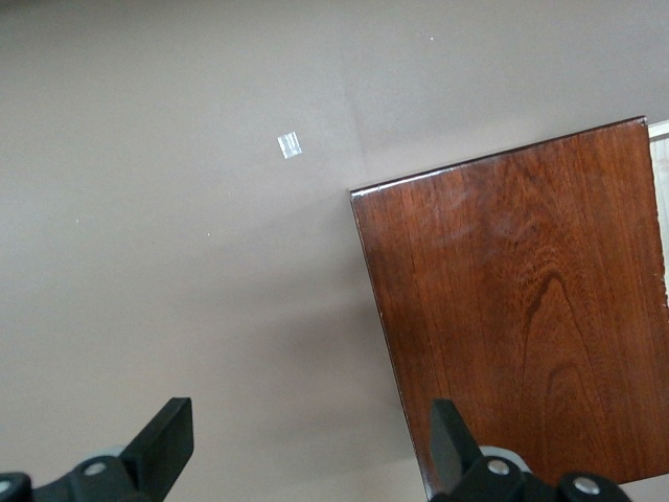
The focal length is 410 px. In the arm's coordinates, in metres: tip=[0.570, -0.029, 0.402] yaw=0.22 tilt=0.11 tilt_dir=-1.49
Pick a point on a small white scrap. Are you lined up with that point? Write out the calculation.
Small white scrap: at (289, 143)
Spot straight below the gripper: (334, 244)
Error right in the image ≈ -0.057 m
Error up in the image ≈ 0.134 m
Image right, in the arm's axes = (cos(yaw), sin(yaw)) = (cos(0.22), sin(0.22)) = (0.976, 0.218)
Image up, in the arm's axes = (-sin(yaw), cos(yaw)) = (-0.218, 0.976)
Move = error right × image right + error up × image up = -0.057 × (0.976, 0.218) + 0.134 × (-0.218, 0.976) = (-0.085, 0.118) m
New position = tip + move = (0.570, -0.029) + (-0.085, 0.118) = (0.485, 0.089) m
Length of the move = √((-0.085)² + 0.118²) = 0.145 m
Lined up (within 0.02 m)? 0.145 ≥ 0.02, so no
